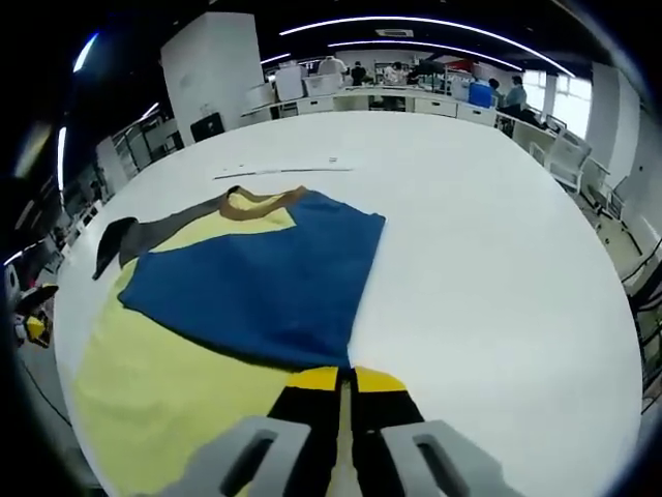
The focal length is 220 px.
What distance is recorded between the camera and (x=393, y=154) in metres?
0.333

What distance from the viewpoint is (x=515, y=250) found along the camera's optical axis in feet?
0.547

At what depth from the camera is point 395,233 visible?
196 mm

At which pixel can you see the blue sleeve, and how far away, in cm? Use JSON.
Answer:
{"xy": [259, 280], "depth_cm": 16.5}

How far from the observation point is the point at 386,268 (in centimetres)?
17.0

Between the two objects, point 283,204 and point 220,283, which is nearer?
point 220,283

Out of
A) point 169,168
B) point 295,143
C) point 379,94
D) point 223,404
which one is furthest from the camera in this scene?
point 379,94

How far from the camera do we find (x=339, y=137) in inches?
17.05

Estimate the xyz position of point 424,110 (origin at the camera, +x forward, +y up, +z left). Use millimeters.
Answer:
(1505, 1417, -750)

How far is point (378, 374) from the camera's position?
9.4 cm

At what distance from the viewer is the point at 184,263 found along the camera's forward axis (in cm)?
19.2

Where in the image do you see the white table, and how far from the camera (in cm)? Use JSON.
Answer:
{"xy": [486, 238], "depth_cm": 18.1}

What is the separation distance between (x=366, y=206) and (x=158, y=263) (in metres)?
0.261

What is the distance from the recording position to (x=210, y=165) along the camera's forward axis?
463 mm

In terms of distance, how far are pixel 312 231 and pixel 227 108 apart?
2.864 m

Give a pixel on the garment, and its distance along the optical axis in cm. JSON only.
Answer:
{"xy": [186, 311], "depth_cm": 15.2}

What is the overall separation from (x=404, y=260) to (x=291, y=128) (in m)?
0.625

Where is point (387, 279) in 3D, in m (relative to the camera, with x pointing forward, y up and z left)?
(0.163, -0.010, -0.034)

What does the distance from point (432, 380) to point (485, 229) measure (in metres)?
0.164

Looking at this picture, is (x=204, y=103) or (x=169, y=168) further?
(x=204, y=103)
